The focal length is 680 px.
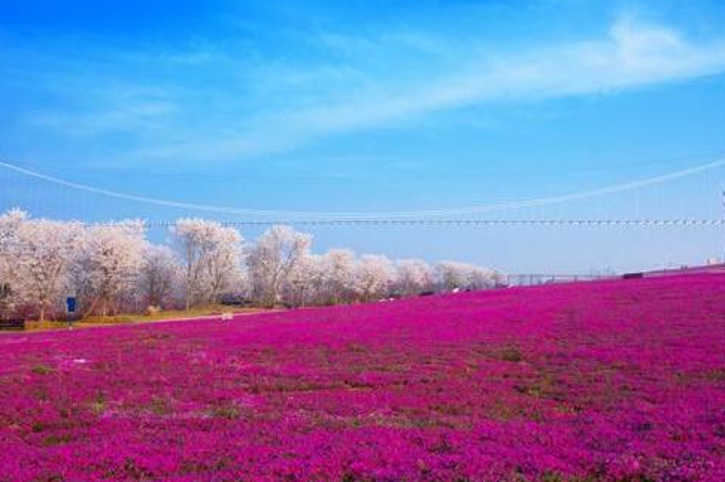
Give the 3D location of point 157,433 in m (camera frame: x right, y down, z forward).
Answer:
(-3.56, 3.35, 12.21)

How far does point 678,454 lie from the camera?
29.7ft

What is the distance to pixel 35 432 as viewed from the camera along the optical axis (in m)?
13.1

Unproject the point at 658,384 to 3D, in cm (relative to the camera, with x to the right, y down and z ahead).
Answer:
(672, 325, 1532)

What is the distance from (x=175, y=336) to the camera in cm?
3281

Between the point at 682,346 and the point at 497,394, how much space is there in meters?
8.42

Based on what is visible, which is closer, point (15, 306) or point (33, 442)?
point (33, 442)

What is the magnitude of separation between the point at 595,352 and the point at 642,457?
39.5 feet

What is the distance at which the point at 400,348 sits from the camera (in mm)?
24311

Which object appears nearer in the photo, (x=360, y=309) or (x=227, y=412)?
(x=227, y=412)

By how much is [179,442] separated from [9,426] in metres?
4.36

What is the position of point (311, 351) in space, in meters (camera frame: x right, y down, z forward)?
(-1.82, 3.96, 24.81)

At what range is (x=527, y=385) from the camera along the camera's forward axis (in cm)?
1626

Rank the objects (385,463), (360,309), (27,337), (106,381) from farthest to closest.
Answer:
1. (360,309)
2. (27,337)
3. (106,381)
4. (385,463)

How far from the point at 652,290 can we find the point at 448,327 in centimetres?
1733

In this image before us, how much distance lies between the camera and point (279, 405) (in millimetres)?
14848

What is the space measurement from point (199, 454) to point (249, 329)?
23.8m

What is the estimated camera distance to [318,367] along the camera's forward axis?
20603 mm

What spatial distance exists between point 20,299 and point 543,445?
63868mm

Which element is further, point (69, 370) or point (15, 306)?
point (15, 306)

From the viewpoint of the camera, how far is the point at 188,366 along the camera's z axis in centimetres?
2182

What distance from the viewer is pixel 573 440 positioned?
1046cm

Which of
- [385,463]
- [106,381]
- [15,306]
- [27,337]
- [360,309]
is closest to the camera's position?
[385,463]
